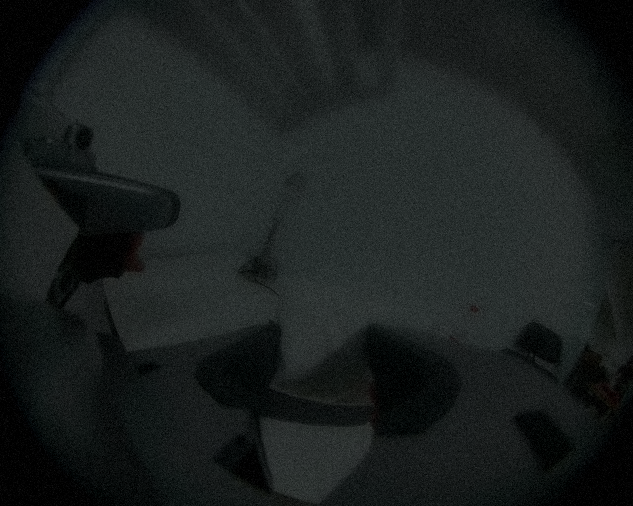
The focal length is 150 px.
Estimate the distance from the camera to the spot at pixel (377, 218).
Roughly 59cm.
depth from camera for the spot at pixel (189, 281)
Roughly 37cm.
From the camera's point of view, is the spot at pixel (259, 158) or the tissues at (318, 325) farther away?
The spot at pixel (259, 158).
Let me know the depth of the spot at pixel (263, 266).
Roughly 58cm.
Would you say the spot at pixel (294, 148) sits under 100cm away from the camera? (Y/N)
Y.
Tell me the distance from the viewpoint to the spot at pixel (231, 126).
Roughly 47cm.
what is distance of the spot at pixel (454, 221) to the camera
Roughly 49cm.
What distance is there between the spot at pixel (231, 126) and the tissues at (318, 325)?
Roughly 78cm.
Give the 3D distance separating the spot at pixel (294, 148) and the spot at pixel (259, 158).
Roughly 19cm.
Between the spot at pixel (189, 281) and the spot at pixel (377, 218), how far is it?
Roughly 71cm.
